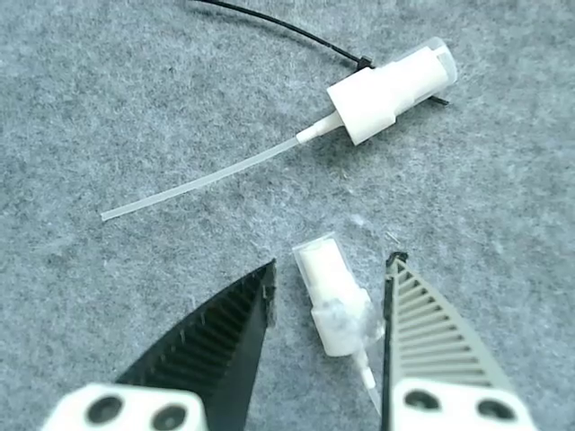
Quick one: how much further out is pixel (2,94) than pixel (441,220)?
Approx. 2.8 centimetres.
Judge whether the grey tabletop at (135,91) lies more than 13 centimetres away from the camera.
Yes.
Which one is closer to the lens, pixel (116,365) or pixel (489,112), in this image?
Pixel (489,112).
Work out how far pixel (326,20) is from the camera's viewpoint.
Approx. 15.7 centimetres.
Give the depth of pixel (105,114) relative to the camera.
Approx. 17.3 centimetres.
